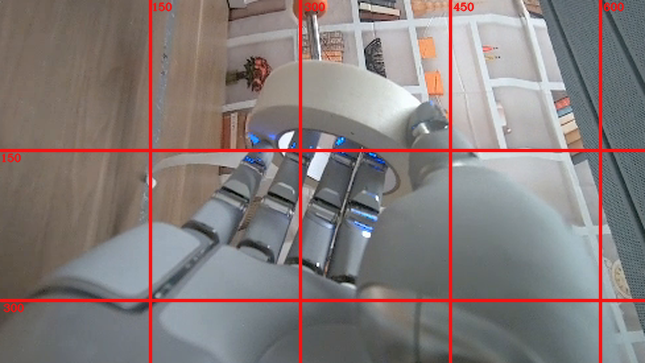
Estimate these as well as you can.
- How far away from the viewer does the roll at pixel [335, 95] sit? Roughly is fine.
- Roughly 124mm
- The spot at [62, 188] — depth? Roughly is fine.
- Roughly 220mm
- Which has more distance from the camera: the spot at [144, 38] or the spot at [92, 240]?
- The spot at [144, 38]
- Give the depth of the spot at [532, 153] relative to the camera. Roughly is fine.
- Roughly 691mm
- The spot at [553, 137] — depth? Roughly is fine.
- Roughly 708mm
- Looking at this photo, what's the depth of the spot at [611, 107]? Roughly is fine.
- Roughly 1334mm
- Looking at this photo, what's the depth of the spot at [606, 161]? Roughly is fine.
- Roughly 1298mm
